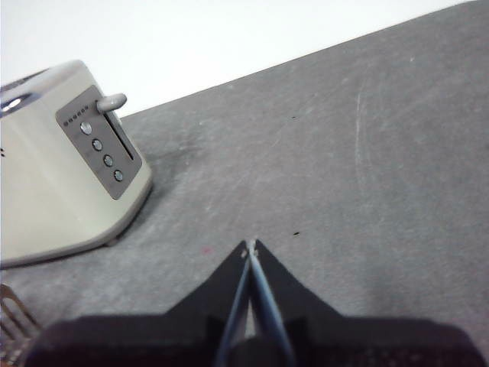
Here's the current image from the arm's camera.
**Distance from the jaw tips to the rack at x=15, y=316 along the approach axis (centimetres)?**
16.8

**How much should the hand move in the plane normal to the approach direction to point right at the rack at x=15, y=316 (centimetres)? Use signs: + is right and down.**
(-23.5, 17.8)

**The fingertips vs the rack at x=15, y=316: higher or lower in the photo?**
higher

